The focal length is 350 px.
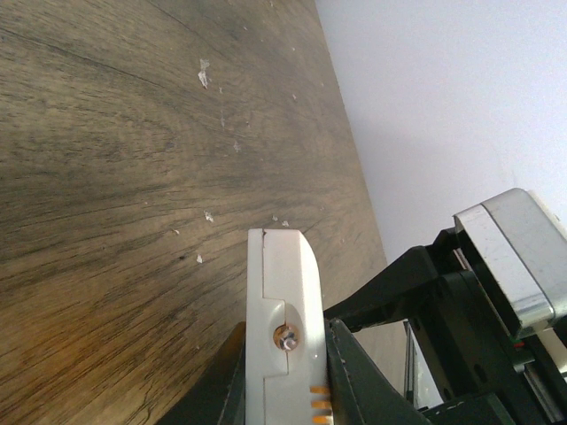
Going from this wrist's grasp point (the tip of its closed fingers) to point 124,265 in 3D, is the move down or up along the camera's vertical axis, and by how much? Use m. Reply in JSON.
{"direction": "up", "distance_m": 0.018}

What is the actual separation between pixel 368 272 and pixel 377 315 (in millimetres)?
299

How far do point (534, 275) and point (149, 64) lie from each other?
0.558 feet

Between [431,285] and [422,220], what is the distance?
545mm

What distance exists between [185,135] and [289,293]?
0.372 ft

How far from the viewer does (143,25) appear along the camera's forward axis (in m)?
0.159

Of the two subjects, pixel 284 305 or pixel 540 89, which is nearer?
pixel 284 305

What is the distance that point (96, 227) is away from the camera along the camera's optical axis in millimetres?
111

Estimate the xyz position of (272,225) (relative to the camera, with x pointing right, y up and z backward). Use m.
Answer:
(-0.010, -0.007, -0.233)

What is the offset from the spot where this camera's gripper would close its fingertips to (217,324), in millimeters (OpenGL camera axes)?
(-32, -14, -59)

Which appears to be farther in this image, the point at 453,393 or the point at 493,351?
the point at 453,393

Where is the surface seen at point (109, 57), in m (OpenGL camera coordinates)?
(-0.069, 0.062, -0.134)

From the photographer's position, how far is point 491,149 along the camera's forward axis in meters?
0.627

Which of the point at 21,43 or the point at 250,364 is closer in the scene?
the point at 250,364

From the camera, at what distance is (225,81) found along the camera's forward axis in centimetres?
22.3

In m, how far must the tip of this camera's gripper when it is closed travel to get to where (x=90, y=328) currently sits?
0.058

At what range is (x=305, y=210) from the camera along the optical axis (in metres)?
0.304

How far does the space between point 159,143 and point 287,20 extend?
13.47 inches

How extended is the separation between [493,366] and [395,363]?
16.04 inches

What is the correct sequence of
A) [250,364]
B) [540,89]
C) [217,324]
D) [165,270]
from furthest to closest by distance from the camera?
1. [540,89]
2. [217,324]
3. [165,270]
4. [250,364]

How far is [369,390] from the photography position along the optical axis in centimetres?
6.2

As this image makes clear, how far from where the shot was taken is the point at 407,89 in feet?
2.152

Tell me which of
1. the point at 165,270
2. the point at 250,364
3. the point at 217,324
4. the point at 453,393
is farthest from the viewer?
the point at 453,393

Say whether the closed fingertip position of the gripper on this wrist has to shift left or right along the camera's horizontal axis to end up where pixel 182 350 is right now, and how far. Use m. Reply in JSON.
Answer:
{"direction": "left", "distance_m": 0.041}

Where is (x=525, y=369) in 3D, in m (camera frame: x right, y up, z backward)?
(0.097, -0.063, -0.140)

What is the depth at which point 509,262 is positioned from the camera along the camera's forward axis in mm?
108

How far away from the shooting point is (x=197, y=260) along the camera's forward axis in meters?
0.153
